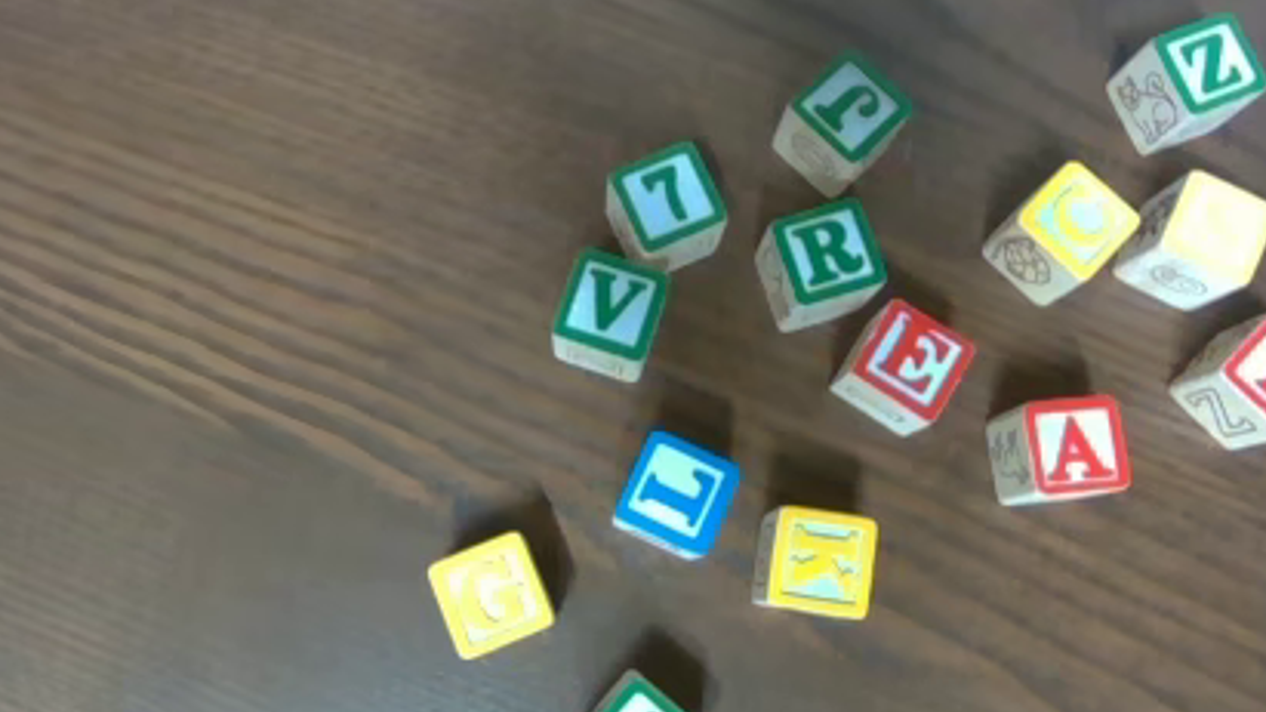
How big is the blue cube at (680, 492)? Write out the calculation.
Real size: about 3.2 cm
Endpoints: (657, 542), (701, 447)
Size in the image = sqrt((701 - 657)^2 + (542 - 447)^2) = 105 px
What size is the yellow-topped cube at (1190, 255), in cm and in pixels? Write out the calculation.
Real size: about 4.2 cm
Endpoints: (1167, 304), (1227, 182)
Size in the image = sqrt((1227 - 1167)^2 + (304 - 182)^2) = 136 px
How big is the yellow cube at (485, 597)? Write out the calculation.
Real size: about 3.1 cm
Endpoints: (442, 615), (539, 575)
Size in the image = sqrt((539 - 442)^2 + (615 - 575)^2) = 105 px
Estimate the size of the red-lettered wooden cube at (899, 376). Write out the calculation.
Real size: about 3.4 cm
Endpoints: (875, 417), (932, 322)
Size in the image = sqrt((932 - 875)^2 + (417 - 322)^2) = 111 px
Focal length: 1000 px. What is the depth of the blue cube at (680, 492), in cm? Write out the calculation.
Distance = focal length * real size / size in the image = 1000 * 3.2 / 105 = 30.5 cm
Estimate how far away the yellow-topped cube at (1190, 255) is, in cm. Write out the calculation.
Distance = focal length * real size / size in the image = 1000 * 4.2 / 136 = 30.9 cm
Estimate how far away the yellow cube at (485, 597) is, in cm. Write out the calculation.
Distance = focal length * real size / size in the image = 1000 * 3.1 / 105 = 29.5 cm
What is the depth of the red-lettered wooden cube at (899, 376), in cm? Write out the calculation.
Distance = focal length * real size / size in the image = 1000 * 3.4 / 111 = 30.6 cm
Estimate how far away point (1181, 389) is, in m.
0.329
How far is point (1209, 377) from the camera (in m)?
0.314
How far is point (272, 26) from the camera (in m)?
0.360
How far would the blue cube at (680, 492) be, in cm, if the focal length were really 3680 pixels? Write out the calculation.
Distance = focal length * real size / size in the image = 3680 * 3.2 / 105 = 112.2 cm
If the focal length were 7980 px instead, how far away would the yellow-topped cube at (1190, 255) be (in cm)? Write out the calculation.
Distance = focal length * real size / size in the image = 7980 * 4.2 / 136 = 246.4 cm
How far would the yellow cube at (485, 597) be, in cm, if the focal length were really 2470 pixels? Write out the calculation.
Distance = focal length * real size / size in the image = 2470 * 3.1 / 105 = 72.9 cm
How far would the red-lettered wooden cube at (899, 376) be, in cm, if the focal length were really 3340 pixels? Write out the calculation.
Distance = focal length * real size / size in the image = 3340 * 3.4 / 111 = 102.3 cm
